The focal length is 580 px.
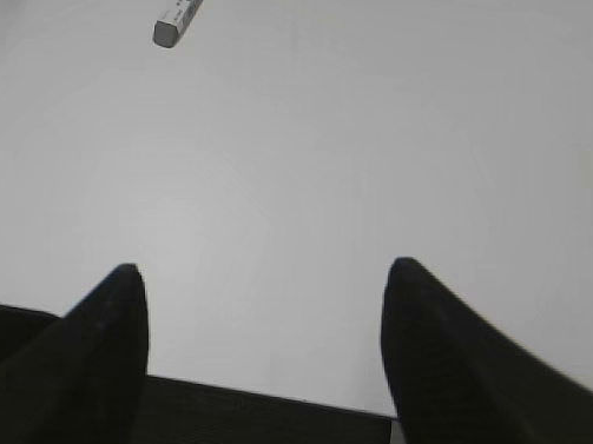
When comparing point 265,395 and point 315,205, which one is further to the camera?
point 315,205

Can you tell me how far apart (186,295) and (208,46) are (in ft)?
0.582

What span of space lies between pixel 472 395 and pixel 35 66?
395 mm

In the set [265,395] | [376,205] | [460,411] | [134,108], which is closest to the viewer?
[460,411]

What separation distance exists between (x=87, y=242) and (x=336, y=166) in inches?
6.17

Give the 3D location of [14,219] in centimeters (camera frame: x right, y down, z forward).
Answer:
(-17.1, -0.1, 34.7)

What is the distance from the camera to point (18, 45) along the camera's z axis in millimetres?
398

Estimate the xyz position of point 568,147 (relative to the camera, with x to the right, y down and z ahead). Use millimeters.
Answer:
(167, -46, 362)

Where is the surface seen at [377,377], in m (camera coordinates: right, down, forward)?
(0.042, 0.081, 0.311)

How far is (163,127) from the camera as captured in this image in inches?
14.61

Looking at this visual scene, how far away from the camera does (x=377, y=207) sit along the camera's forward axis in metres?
0.348

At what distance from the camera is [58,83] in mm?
385

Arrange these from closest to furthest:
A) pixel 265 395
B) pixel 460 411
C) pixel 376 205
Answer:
pixel 460 411 < pixel 265 395 < pixel 376 205

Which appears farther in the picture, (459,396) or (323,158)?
(323,158)

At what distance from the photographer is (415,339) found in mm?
102

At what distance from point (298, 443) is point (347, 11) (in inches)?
27.91

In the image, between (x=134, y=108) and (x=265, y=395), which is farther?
(x=134, y=108)

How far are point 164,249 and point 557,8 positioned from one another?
1.025 ft

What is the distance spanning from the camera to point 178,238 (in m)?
0.341

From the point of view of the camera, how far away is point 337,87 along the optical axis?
38.2 centimetres

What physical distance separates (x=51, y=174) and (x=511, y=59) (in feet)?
1.013

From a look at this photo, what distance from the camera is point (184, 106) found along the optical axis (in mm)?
377

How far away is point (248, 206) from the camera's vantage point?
34.9cm
